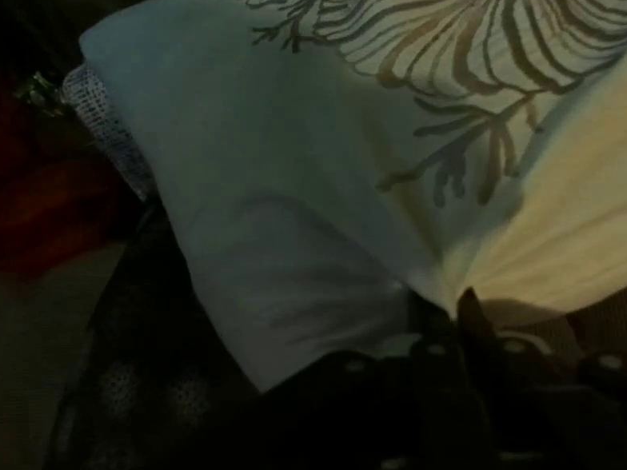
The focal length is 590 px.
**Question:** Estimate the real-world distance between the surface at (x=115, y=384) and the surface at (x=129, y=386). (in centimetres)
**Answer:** ~2.2 centimetres

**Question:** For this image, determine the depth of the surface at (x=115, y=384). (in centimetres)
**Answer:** ~54.5 centimetres

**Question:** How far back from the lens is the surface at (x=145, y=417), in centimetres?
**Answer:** ~52.4 centimetres

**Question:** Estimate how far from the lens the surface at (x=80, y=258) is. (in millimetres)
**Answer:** ~987 millimetres

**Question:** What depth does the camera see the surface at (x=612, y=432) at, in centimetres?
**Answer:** ~8.9 centimetres

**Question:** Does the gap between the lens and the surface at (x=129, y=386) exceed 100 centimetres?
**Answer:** no

